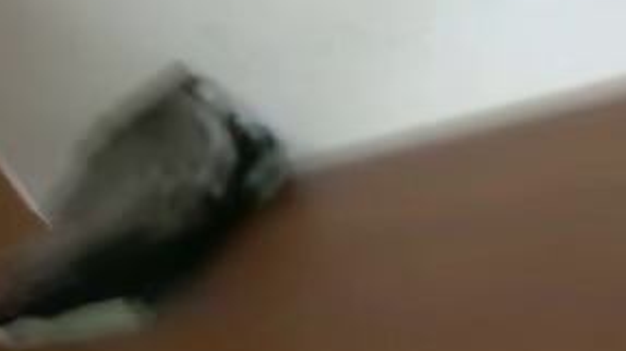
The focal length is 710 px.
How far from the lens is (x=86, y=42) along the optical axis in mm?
863

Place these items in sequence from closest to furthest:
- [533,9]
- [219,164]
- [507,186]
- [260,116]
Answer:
[507,186]
[533,9]
[219,164]
[260,116]

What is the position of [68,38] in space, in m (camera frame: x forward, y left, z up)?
(0.871, 0.304, 0.171)

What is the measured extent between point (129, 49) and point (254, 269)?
1.161ft

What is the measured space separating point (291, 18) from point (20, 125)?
1.644 ft

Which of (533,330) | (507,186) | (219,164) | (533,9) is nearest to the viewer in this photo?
(533,330)

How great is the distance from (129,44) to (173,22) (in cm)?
7.8

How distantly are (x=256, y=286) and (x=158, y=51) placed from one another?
352 mm

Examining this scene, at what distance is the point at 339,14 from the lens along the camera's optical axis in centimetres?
69.2

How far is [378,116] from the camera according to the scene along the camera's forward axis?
73.3 cm

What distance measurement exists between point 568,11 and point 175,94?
42.7 centimetres

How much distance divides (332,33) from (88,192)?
0.35 meters

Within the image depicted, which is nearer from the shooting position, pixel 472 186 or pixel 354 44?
pixel 472 186

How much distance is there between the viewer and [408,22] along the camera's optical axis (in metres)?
0.66

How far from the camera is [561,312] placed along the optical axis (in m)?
0.40

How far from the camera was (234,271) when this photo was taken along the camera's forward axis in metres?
0.65

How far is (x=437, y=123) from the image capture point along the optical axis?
2.317 feet

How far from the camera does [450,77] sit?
67.4 cm

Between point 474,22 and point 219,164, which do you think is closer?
point 474,22

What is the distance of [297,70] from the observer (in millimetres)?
749

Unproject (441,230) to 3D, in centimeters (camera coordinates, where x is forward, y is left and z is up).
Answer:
(53.5, -9.6, -4.1)

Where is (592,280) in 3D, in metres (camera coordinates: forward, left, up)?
(0.410, -0.160, -0.060)

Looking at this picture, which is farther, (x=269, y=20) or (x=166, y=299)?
(x=269, y=20)
